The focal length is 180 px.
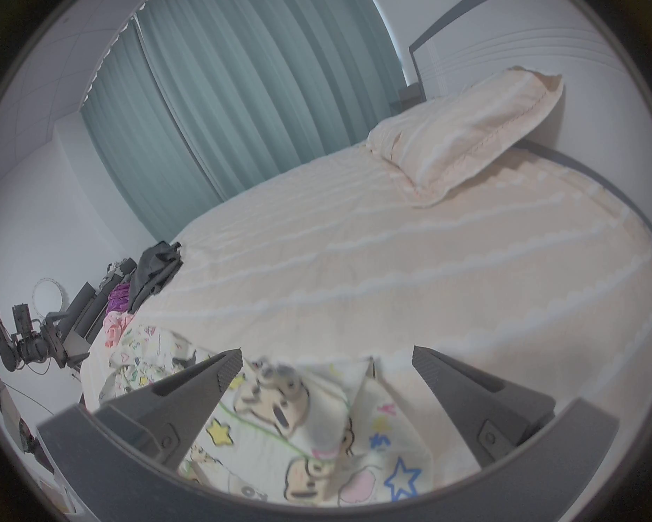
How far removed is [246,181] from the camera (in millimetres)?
1441

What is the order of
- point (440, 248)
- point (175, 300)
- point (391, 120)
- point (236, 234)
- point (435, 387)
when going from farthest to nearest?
point (391, 120) → point (236, 234) → point (175, 300) → point (440, 248) → point (435, 387)

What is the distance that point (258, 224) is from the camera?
0.472 meters

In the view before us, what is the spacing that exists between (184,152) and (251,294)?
1.872m

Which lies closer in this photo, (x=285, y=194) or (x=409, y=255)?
(x=409, y=255)

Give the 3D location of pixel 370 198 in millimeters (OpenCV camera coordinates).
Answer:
(85, -119, 329)

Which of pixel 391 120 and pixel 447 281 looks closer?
pixel 447 281

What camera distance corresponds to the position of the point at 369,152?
0.609m

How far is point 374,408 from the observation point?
87mm

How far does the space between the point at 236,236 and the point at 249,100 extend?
126.9 cm

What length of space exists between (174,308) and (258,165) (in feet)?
4.522

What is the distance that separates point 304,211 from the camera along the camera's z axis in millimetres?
407

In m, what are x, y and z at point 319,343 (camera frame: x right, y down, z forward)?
(-0.006, 0.077, 0.160)

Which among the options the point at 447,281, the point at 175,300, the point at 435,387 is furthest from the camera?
the point at 175,300

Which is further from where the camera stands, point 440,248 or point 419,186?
point 419,186

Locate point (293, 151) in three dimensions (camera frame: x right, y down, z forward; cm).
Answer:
(-24.9, -84.9, 126.4)

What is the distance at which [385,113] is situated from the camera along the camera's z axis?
1.080 meters

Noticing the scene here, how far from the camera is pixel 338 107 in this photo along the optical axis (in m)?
1.055

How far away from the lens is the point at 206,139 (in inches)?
46.66

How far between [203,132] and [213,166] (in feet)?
1.024

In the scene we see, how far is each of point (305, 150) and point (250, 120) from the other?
0.497 m

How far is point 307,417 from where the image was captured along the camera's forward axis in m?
0.086

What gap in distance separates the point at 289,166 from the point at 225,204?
59.2 centimetres
